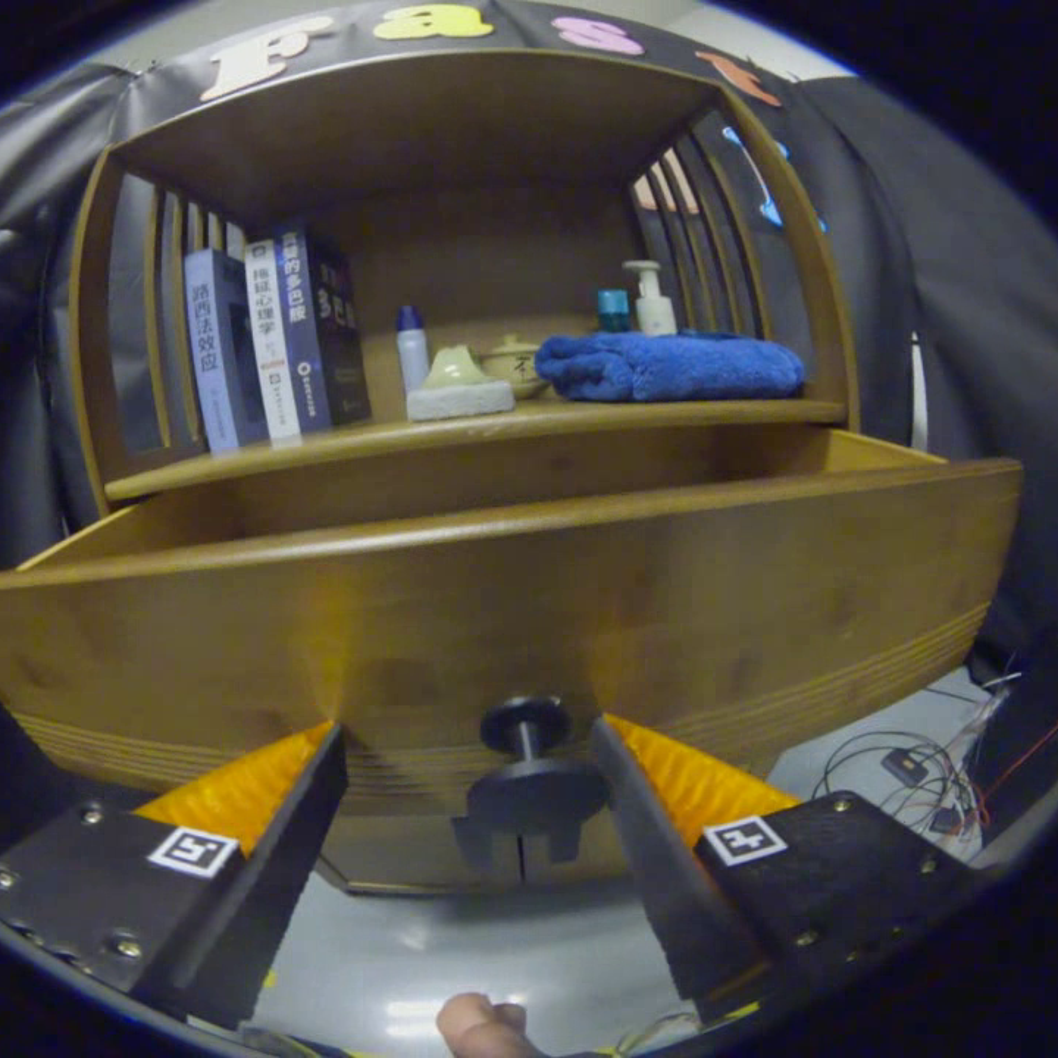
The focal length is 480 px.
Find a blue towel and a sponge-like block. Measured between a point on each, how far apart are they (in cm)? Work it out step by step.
Blue towel: pixel (629, 365), depth ≈ 27.3 cm
Sponge-like block: pixel (434, 401), depth ≈ 29.9 cm
Gap in the image plane ≈ 12.7 cm
Depth gap = 29.9 − 27.3 = 2.6 cm
Distance = √(gap in the image plane² + depth gap²) = √(12.7² + 2.6²) = 13.0 cm
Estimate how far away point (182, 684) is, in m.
0.139
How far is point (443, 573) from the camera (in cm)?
12.3
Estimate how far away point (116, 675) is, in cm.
13.9
